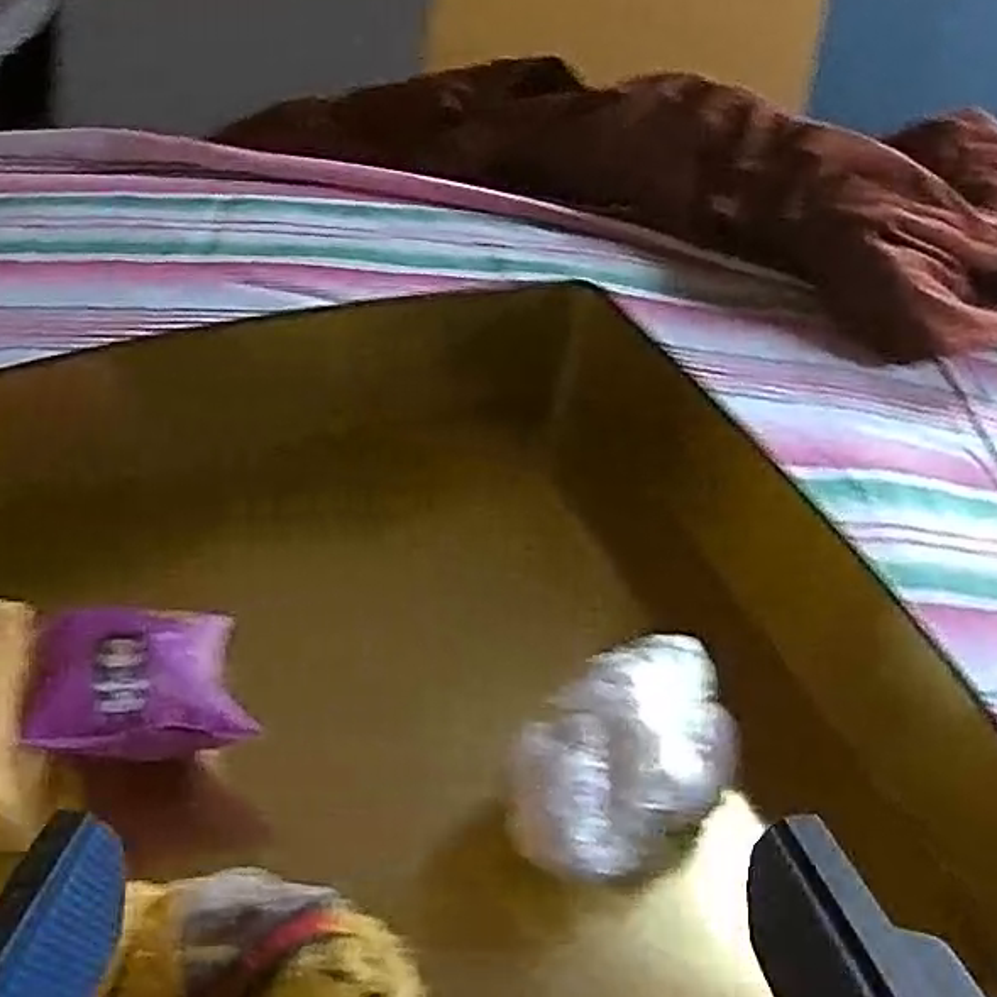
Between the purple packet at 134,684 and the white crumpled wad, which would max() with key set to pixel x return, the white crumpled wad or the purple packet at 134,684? the white crumpled wad
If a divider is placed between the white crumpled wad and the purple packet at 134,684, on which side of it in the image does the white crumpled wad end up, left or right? right
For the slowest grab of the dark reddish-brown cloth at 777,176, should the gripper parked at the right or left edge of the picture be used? left
